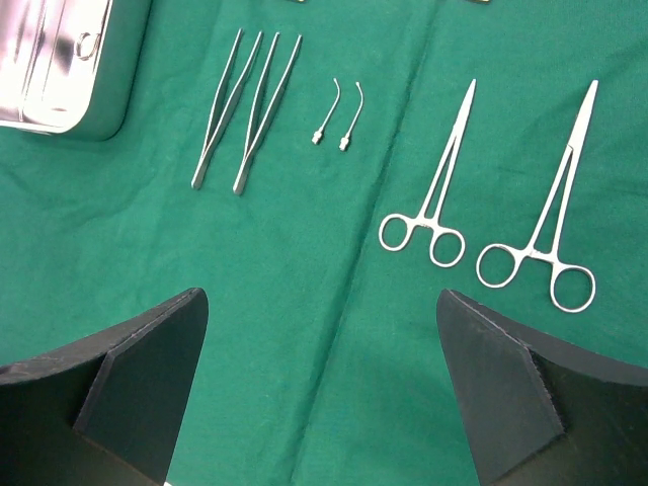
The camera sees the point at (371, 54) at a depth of 29.2 centimeters.
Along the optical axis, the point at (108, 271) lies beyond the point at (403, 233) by 8.2 centimeters.
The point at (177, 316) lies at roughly 12.1 centimeters from the camera.
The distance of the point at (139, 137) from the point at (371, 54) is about 21.6 centimeters.
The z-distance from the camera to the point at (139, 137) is 35.8 centimeters.
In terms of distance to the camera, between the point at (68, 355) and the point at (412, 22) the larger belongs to the point at (412, 22).
